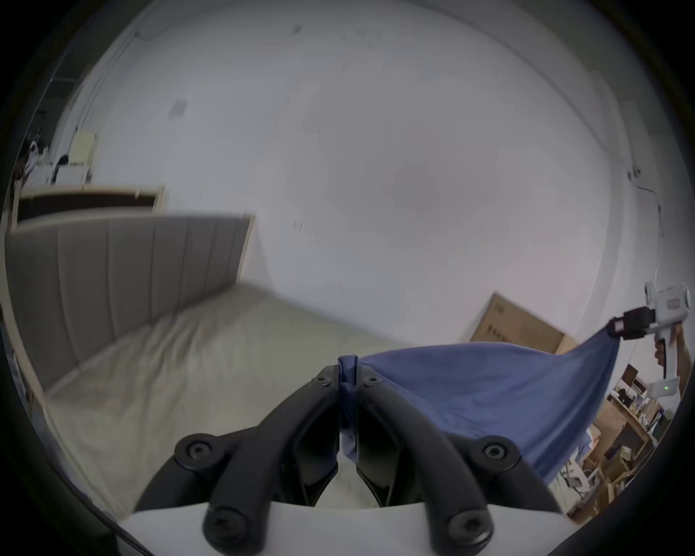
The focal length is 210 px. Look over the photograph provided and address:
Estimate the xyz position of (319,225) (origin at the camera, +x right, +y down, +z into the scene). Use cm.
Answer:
(-15.0, -28.0, 104.8)

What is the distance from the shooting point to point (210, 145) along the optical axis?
0.95 metres

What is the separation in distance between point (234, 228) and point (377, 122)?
36.47 inches

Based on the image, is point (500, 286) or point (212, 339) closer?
point (212, 339)

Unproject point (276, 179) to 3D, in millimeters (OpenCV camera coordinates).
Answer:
(-394, -547, 1001)

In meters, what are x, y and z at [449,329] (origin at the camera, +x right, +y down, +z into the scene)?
(0.621, 0.310, 1.144)

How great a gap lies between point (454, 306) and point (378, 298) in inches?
18.25

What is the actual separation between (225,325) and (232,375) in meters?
0.25

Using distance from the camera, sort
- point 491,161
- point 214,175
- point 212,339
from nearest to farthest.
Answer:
point 212,339 < point 491,161 < point 214,175

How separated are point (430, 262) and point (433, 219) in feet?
0.78

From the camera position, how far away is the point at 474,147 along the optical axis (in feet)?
2.88

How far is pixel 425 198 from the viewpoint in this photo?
0.98 m

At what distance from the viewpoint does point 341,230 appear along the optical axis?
1.05m

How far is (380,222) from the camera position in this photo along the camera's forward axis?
3.367ft

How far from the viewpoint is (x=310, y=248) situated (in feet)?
3.53

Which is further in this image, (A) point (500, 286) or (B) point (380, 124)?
(A) point (500, 286)

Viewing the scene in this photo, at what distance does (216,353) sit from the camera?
1.745 ft

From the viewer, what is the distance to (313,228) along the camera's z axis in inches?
41.44

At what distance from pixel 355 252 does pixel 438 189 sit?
1.868 feet

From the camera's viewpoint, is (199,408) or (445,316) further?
(445,316)

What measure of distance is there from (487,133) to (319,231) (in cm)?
119.9

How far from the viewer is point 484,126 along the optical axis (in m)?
0.83

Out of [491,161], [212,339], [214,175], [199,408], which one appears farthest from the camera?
[214,175]
